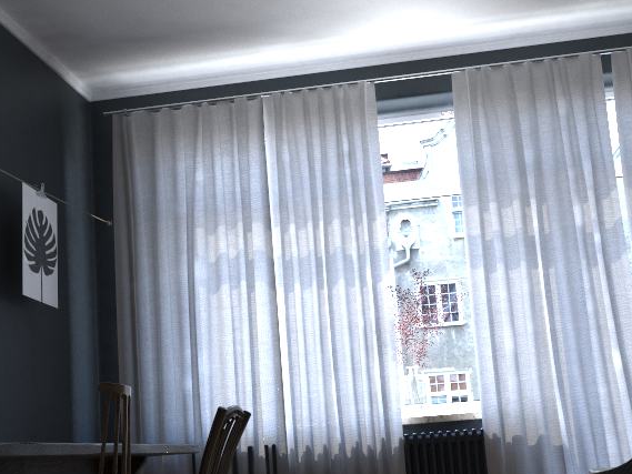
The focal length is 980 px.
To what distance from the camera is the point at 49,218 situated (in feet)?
16.9

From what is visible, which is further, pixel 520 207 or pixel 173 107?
pixel 173 107

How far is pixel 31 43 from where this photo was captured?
5.42m

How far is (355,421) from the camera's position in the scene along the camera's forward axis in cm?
538

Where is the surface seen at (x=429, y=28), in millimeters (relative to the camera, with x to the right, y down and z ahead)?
(642, -1180, 5643)

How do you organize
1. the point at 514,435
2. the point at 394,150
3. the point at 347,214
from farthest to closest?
1. the point at 394,150
2. the point at 347,214
3. the point at 514,435

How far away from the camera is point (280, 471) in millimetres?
5378

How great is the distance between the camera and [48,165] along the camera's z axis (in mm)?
5498

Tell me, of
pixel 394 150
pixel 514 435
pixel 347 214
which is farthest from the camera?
pixel 394 150

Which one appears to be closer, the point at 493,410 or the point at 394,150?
the point at 493,410

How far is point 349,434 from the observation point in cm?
534

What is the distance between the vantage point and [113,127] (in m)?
5.95

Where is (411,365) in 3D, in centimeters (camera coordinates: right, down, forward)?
(56, 76, 578)

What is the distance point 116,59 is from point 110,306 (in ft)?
4.78

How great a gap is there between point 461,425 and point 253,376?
1.19 metres

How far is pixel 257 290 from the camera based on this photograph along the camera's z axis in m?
5.66

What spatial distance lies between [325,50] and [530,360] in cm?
215

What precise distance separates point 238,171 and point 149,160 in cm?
54

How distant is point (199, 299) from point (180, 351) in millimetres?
323

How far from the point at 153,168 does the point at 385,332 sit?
171 cm

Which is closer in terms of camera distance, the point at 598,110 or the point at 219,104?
the point at 598,110

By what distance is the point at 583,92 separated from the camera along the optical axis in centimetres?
552

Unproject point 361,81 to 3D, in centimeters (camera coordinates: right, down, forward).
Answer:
(26, -89, 573)
